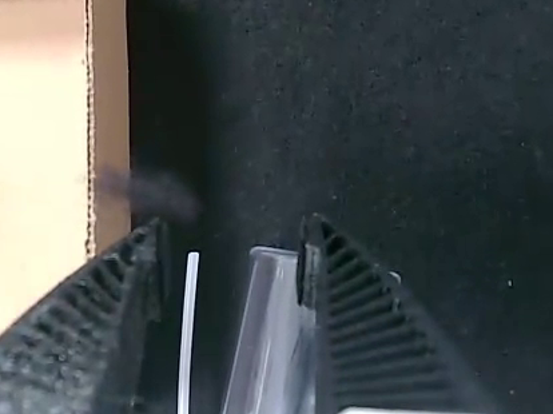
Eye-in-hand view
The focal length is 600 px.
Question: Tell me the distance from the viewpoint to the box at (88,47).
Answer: ~15.6 cm

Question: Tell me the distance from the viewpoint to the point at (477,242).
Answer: ~19.2 cm

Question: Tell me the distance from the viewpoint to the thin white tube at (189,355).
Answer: ~19.1 cm

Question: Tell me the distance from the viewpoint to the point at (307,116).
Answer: ~19.6 cm

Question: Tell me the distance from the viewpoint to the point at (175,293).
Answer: ~19.3 cm

